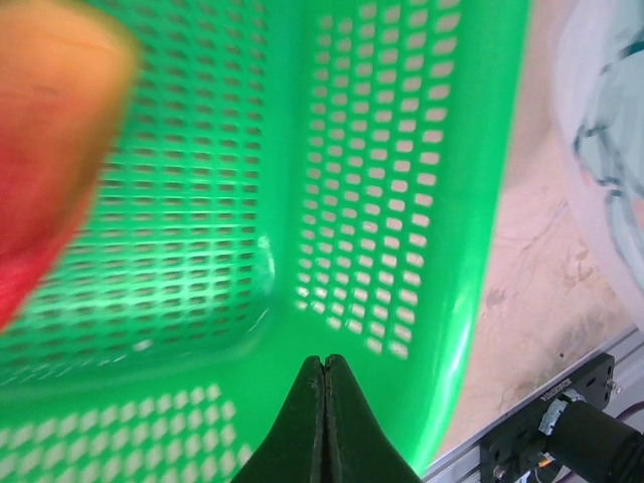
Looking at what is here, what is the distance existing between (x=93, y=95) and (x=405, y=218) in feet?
0.391

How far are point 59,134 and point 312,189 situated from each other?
10.1cm

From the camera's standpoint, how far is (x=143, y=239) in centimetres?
16.8

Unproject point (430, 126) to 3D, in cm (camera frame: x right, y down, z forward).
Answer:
(3.9, -3.9, 13.6)

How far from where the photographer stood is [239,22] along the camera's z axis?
0.166m

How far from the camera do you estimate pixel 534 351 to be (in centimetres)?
35.7

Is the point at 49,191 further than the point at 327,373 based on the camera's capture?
Yes

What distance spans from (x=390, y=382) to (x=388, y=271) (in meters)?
0.043

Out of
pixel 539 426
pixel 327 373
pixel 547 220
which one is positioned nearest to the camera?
pixel 327 373

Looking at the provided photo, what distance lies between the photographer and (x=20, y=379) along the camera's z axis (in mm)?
156

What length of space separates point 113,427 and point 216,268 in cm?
8.0

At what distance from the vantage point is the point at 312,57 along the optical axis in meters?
0.173

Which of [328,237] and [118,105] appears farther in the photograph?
[328,237]

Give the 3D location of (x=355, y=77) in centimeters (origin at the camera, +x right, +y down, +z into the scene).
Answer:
(1.5, -6.5, 15.8)

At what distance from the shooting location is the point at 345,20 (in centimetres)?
15.9

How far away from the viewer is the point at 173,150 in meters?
0.166

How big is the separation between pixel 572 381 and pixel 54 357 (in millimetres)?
444

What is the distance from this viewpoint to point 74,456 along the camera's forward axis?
15.6 centimetres

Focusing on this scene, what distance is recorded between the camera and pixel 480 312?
0.303m

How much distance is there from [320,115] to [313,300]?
0.283 feet

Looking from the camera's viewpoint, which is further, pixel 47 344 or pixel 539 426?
pixel 539 426

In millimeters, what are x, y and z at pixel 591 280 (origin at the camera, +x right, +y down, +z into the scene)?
(266, 40, 377)

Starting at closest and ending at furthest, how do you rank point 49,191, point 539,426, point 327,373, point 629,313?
point 327,373 → point 49,191 → point 539,426 → point 629,313
